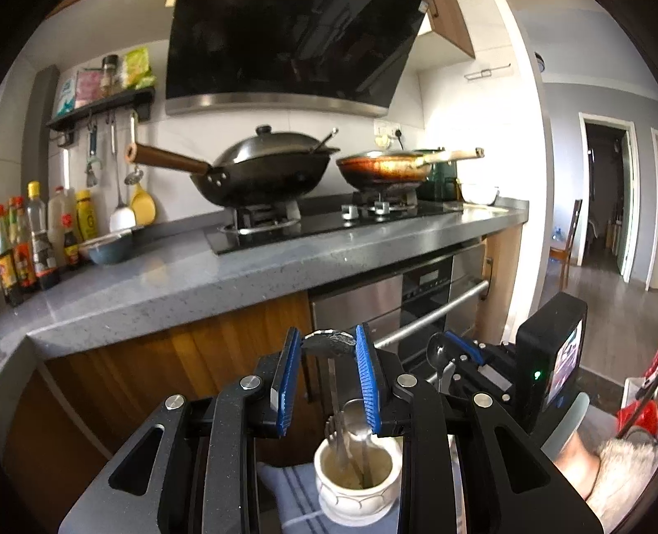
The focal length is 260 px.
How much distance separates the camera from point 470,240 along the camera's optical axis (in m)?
0.696

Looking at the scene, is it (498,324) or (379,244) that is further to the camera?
(498,324)

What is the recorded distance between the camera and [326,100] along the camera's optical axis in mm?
827

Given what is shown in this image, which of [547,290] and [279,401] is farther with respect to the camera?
[547,290]

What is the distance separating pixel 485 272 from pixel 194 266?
0.817 m

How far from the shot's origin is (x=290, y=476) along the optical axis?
29.1 centimetres

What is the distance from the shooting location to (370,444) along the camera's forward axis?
21.8 cm

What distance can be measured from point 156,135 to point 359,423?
3.067 feet

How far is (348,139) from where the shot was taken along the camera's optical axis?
0.996 metres

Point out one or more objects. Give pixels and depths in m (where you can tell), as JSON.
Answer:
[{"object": "grey counter", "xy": [247, 275], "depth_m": 0.305}, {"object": "white ceramic holder", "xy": [357, 482]}, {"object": "silver spoon", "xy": [329, 344]}, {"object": "dark spoon", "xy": [438, 356], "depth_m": 0.248}, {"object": "frying pan", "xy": [392, 168], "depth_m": 0.665}, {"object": "grey striped cloth", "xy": [293, 494]}]

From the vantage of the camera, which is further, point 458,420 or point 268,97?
point 268,97

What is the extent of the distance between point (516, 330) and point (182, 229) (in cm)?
150.7

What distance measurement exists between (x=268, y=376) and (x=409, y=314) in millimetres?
509

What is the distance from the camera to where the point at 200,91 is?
0.582m

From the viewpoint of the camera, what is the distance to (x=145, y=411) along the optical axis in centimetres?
28.0

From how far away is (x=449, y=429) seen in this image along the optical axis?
0.062 metres

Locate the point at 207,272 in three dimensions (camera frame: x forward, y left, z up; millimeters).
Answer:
(316, 163, -6)

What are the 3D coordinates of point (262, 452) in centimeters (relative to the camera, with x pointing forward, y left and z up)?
(42.3, 14.3, -39.5)
